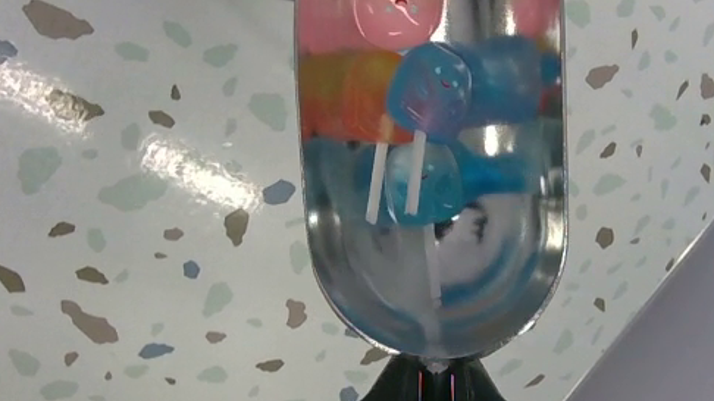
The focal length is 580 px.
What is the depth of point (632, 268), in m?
0.430
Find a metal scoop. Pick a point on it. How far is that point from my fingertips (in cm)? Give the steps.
Where the fingertips would meet: at (436, 354), depth ≈ 14.9 cm
Metal scoop: at (432, 22), depth ≈ 11.9 cm
Ahead = object depth − fingertip depth = 11.9 − 14.9 = -3.0 cm
Right of the fingertips ≈ -0.1 cm
Down from the fingertips ≈ -7.2 cm
Straight-line distance = √(ahead² + right² + down²) = √((-3.0)² + (-0.1)² + (-7.2)²) = 7.8 cm
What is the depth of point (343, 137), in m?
0.126
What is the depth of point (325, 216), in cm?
12.8
